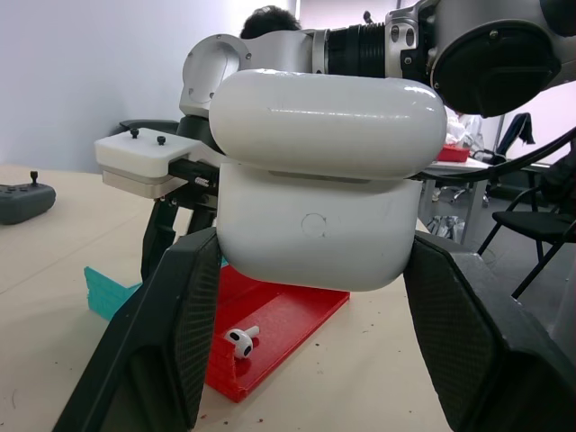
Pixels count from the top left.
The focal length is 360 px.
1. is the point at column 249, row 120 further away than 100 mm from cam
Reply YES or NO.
NO
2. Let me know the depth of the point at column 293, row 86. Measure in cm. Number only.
7.7
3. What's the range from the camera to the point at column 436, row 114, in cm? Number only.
7.5
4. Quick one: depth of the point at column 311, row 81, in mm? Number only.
78
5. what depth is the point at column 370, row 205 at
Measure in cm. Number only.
8.5
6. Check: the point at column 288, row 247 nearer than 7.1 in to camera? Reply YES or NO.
YES
